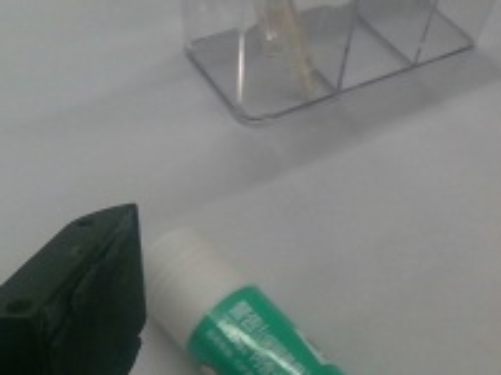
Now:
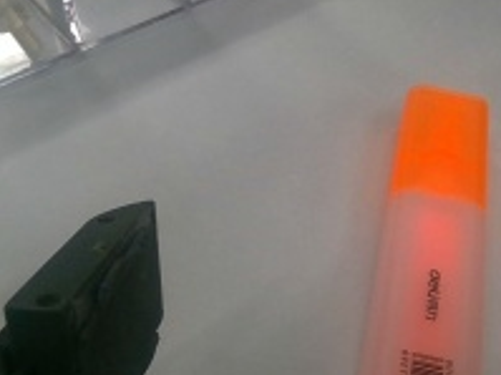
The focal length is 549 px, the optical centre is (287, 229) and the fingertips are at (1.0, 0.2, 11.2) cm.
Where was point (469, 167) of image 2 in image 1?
out of view
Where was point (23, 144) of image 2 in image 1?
[305, 161]
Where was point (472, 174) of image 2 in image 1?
out of view
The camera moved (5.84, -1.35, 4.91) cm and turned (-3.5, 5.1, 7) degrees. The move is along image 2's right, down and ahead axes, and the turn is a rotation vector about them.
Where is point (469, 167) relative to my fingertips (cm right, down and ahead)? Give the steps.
Same point in image 1: out of view, so can't triangulate
Depth by eye ≈ 13.9 cm
Right of the camera = (x - centre x) * depth / focal length = (469 - 287) * 13.9 / 549 = 4.6 cm
Down from the camera = (y - centre y) * depth / focal length = (167 - 229) * 13.9 / 549 = -1.6 cm
Offset = (right, down, depth) - fingertips = (4.6, -1.6, 13.9) - (1.0, 0.2, 11.2) = (3.6, -1.8, 2.7) cm
If I closed now, would that point be between the fingertips? no
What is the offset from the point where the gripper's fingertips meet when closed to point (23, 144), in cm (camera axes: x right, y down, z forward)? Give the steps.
Same point in image 1: (305, 161)
Lens distortion: small
With the camera's turn undone = (305, 161) rotated by (3.5, -5.1, -7) degrees = (246, 128)
Parallax in x = 246 - 23 = 223 px
Pixels from centre = 246 - 287 = -41 px
Depth = (focal length * move right - pixels from centre * move ahead) / parallax = (549 * 5.84 - (-41) * 4.91) / 223 = (3206.16 - (-201.31)) / 223 = 3407.47 / 223 = 15.3 cm
Right of the camera = (x - centre x) * depth / focal length = (23 - 287) * 15.3 / 549 = -7.4 cm
Down from the camera = (y - centre y) * depth / focal length = (144 - 229) * 15.3 / 549 = -2.4 cm
Offset = (right, down, depth) - fingertips = (-7.4, -2.4, 15.3) - (1.0, 0.2, 11.2) = (-8.4, -2.6, 4.1) cm
If I closed now, would that point be between the fingertips? no
